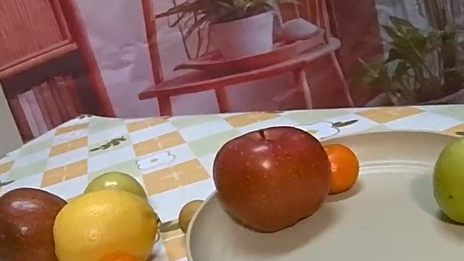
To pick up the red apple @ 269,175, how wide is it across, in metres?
Roughly 0.067 metres.

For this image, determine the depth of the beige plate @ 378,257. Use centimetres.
Somewhere near 22.9 centimetres.

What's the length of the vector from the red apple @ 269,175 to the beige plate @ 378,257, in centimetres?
About 7.4 centimetres.

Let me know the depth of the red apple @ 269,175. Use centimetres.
The depth is 25.3 centimetres.

